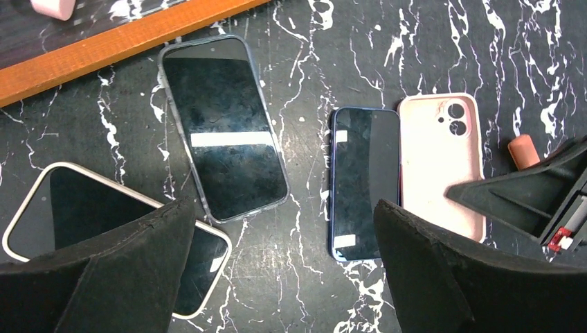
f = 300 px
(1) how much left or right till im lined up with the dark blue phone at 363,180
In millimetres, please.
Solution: Probably 76 mm to the right.
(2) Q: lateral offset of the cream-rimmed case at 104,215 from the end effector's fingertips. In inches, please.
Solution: Best guess: 5.3 in to the left.
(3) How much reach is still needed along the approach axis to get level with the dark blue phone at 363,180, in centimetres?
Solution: Roughly 9.6 cm ahead of the tips.
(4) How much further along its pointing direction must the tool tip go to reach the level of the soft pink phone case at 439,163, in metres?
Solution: Approximately 0.126 m.
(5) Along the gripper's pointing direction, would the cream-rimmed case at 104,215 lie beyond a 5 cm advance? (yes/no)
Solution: no
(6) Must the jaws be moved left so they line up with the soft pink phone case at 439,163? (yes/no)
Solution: no
